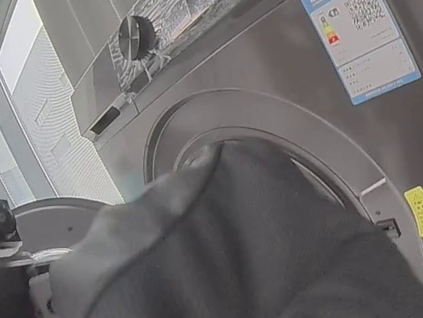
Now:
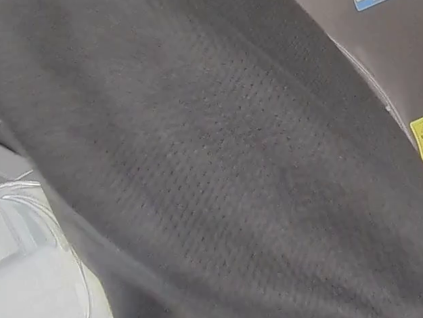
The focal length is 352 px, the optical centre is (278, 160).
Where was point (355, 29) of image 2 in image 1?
[350, 118]
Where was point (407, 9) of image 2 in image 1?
[394, 103]
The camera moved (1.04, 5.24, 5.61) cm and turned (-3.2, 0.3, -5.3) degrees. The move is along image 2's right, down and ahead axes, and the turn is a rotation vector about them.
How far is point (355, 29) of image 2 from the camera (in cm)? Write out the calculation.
Same point in image 1: (350, 118)
Lens distortion: too large to triangulate
Depth by eye ≈ 26.3 cm
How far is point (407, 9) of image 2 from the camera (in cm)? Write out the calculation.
Same point in image 1: (394, 103)
Lens distortion: too large to triangulate
Depth by eye ≈ 23.4 cm
